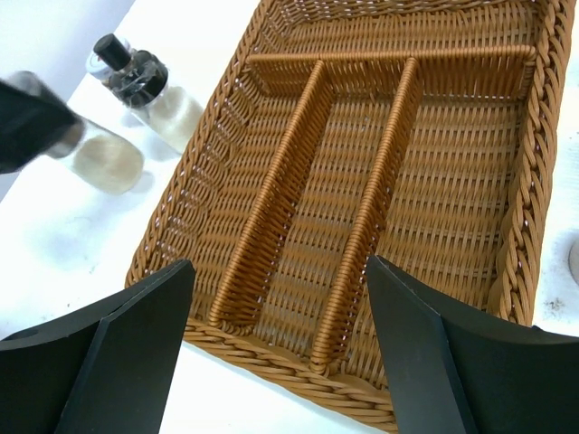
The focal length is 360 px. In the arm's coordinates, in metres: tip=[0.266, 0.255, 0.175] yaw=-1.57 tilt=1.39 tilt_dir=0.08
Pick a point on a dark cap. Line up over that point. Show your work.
Dark cap: at (109, 49)
Where the gripper would land: (341, 315)
Error right in the image ≈ -0.175 m
Error up in the image ≈ 0.241 m
Image right, in the arm's axes = (cos(yaw), sin(yaw)) = (cos(-1.57), sin(-1.57)) = (0.001, -1.000)
Image up, in the arm's axes = (-sin(yaw), cos(yaw)) = (1.000, 0.001)
Move = error right × image right + error up × image up = -0.175 × (0.001, -1.000) + 0.241 × (1.000, 0.001) = (0.241, 0.175) m
Goal = tip + move = (0.266, 0.255) + (0.241, 0.175) = (0.507, 0.430) m
Distance to move = √(0.241² + 0.175²) = 0.298 m
Lined up before the move (within 0.02 m)? 0.298 ≥ 0.02, so no
